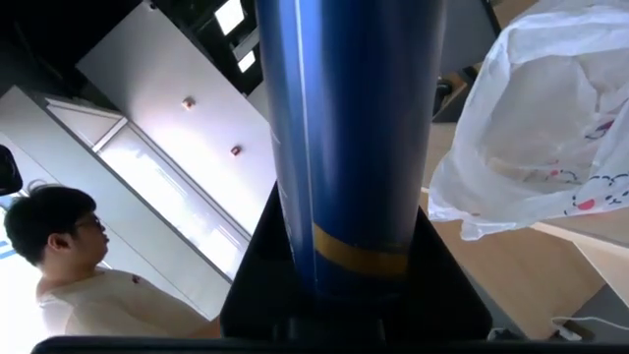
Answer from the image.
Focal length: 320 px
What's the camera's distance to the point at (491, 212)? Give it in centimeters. ~38.1 centimeters
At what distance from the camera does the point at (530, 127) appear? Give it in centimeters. ~47.1 centimeters
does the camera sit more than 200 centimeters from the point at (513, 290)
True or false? false
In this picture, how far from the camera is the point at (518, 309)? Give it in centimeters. ~124.8 centimeters
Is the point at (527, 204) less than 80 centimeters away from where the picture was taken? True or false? true
